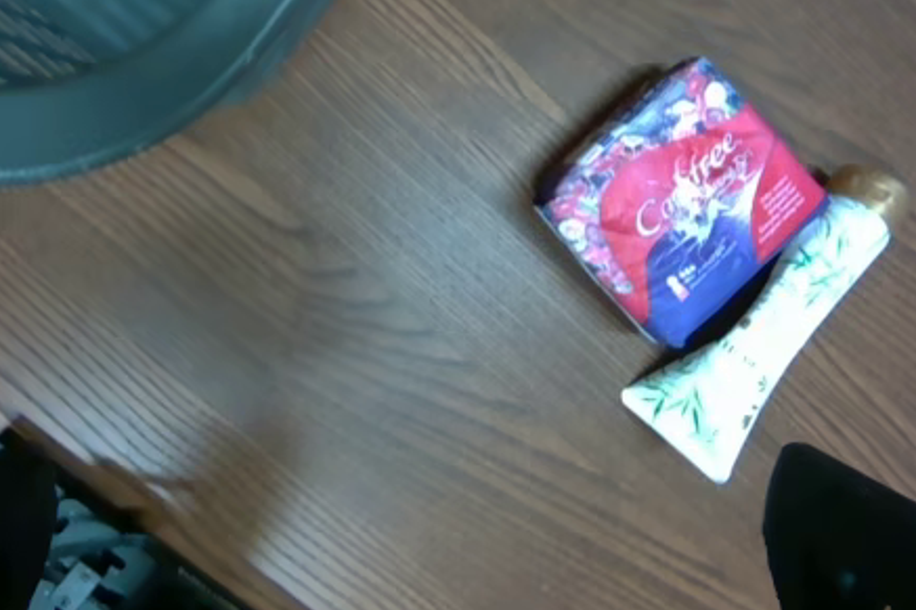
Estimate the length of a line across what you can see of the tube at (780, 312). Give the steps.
Real size ~ 21.7 cm
Endpoints: (670, 441), (896, 179)
Size in the image = sqrt((896 - 670)**2 + (441 - 179)**2) = 346 px
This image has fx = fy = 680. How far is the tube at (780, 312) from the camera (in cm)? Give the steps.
Distance = focal length * real size / size in the image = 680 * 21.7 / 346 = 42.6 cm
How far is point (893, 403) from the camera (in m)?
0.466
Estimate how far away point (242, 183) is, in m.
0.407
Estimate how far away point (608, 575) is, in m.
0.446
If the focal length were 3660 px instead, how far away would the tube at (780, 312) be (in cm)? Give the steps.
Distance = focal length * real size / size in the image = 3660 * 21.7 / 346 = 229.5 cm
